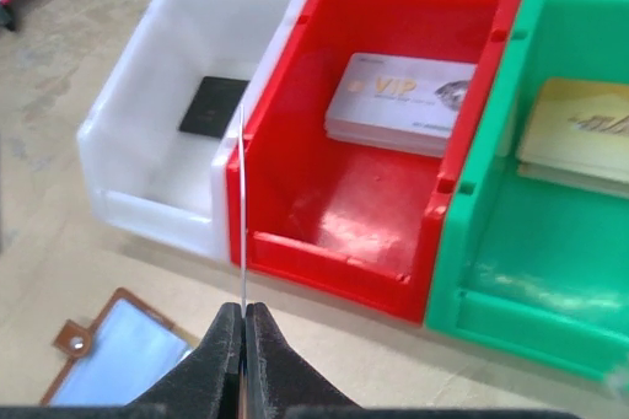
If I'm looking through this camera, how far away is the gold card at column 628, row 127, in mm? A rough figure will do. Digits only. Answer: 285
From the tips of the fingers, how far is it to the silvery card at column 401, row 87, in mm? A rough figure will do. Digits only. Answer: 249
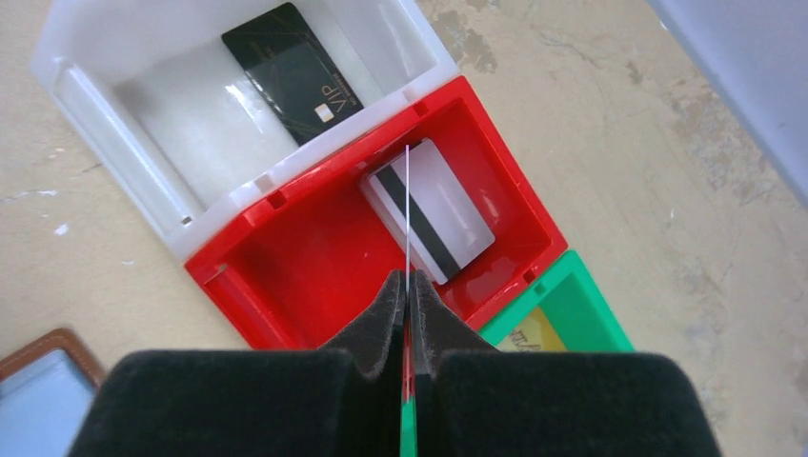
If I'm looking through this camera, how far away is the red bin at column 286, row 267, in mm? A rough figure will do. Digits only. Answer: 265
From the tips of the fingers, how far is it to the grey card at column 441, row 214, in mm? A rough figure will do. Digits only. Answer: 134
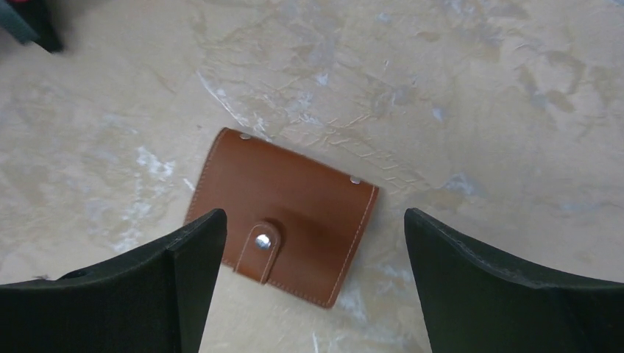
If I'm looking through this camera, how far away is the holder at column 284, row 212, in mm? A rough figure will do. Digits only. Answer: 186
